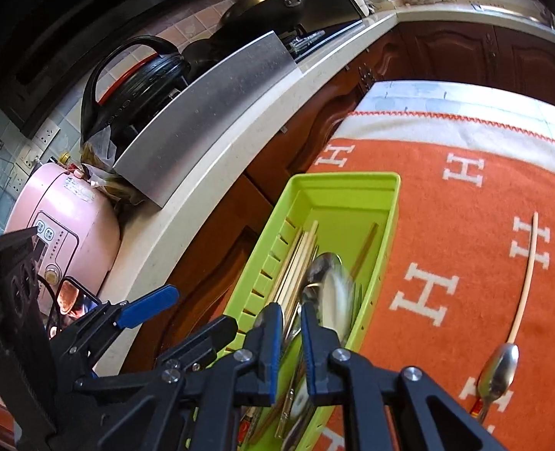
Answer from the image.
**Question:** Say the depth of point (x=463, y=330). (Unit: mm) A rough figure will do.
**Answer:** 120

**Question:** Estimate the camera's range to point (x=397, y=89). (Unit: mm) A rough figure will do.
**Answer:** 347

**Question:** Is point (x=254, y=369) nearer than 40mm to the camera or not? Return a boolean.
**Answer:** False

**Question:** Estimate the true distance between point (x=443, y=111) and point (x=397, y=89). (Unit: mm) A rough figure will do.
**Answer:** 129

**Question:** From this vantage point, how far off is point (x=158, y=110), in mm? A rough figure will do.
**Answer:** 365

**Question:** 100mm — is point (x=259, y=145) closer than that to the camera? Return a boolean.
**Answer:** False

